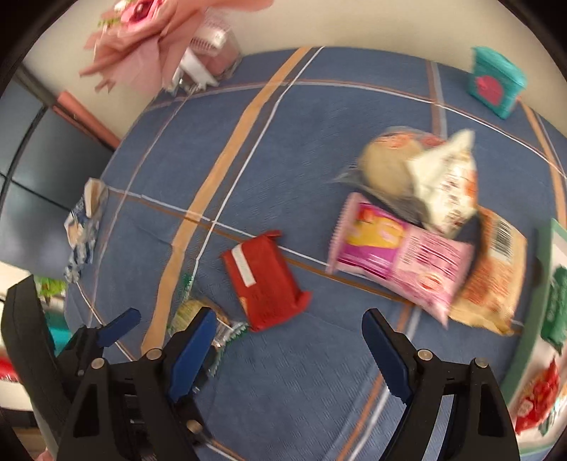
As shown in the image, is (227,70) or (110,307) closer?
(110,307)

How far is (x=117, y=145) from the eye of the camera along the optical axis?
93.6 cm

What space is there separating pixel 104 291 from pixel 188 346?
0.302 metres

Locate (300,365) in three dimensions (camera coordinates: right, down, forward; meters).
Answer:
(0.010, 0.091, 0.155)

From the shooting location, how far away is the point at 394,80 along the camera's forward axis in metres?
0.198

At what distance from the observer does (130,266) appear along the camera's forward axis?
0.779 ft

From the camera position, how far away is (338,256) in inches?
5.73

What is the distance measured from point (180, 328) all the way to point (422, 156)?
0.225 m

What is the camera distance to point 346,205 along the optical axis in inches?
6.33

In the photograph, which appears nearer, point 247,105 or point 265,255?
point 265,255

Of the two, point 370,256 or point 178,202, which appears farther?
point 178,202

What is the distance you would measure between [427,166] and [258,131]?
19.4 centimetres

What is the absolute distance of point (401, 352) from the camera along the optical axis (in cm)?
7.1

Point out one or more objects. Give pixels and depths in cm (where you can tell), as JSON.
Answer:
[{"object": "tray", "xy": [524, 354]}, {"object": "pink bag", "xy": [400, 262], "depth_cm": 12.4}]

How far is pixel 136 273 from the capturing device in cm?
23.0

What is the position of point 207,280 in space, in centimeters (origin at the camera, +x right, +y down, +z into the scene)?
(-7.6, 2.9, 19.7)

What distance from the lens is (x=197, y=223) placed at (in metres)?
0.218

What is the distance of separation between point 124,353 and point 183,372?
9.68 inches
